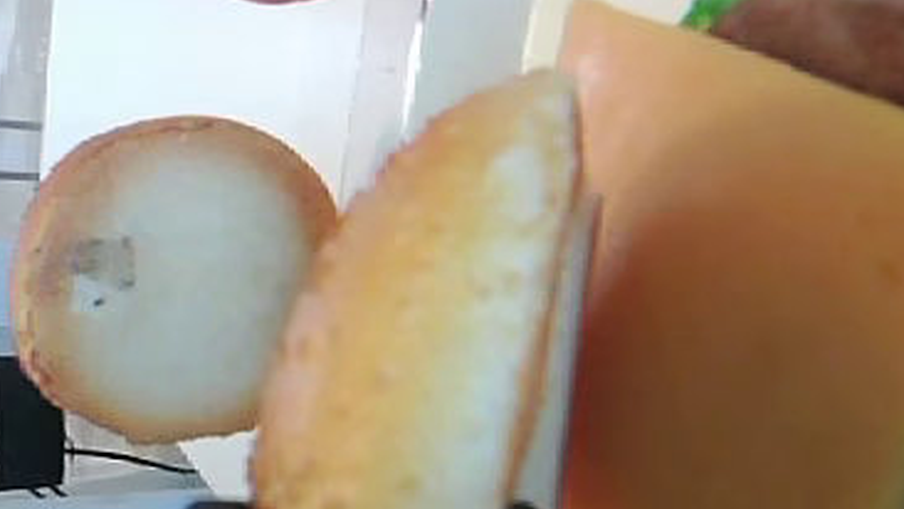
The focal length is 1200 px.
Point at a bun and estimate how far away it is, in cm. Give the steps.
Location: (171, 235)
Endpoints: (99, 424), (220, 119)
Size in pixels = √((220 - 99)² + (424 - 119)²) = 328 px
True size ≈ 9.0 cm
Depth = focal length · true size / size in pixels = 1200 · 9.0 / 328 = 32.9 cm
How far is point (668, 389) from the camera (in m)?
0.16
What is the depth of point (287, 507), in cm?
10.6
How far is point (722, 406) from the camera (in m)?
0.15
